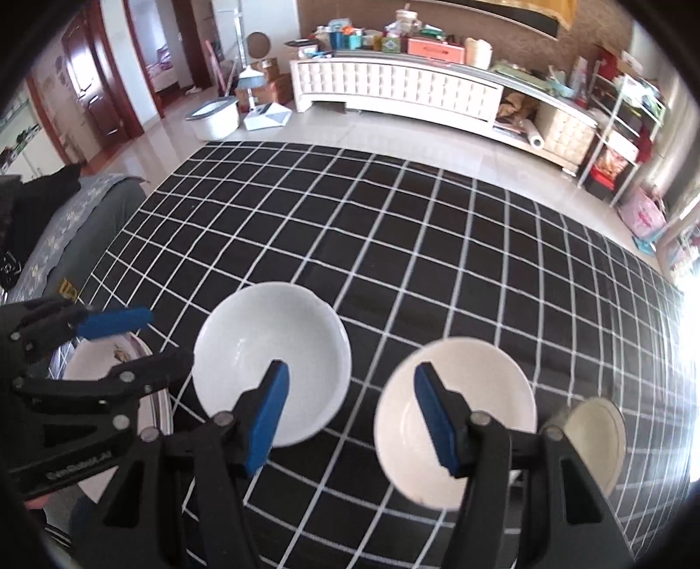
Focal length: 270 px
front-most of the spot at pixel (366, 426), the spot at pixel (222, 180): the spot at pixel (366, 426)
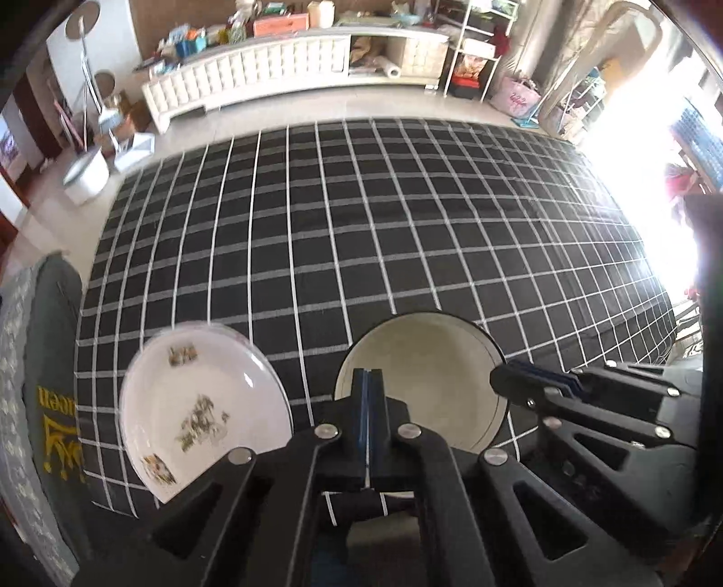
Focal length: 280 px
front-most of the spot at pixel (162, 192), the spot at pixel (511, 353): the spot at pixel (511, 353)
